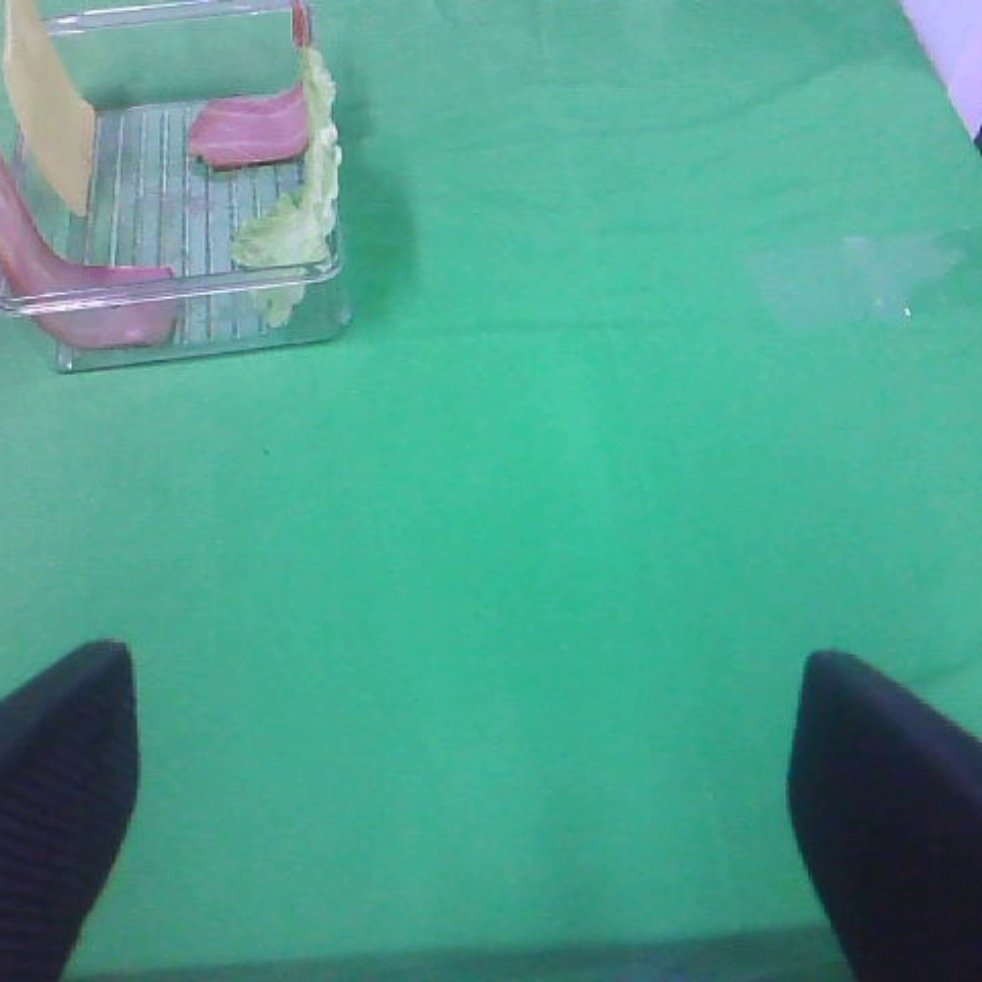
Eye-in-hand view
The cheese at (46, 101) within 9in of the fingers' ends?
No.
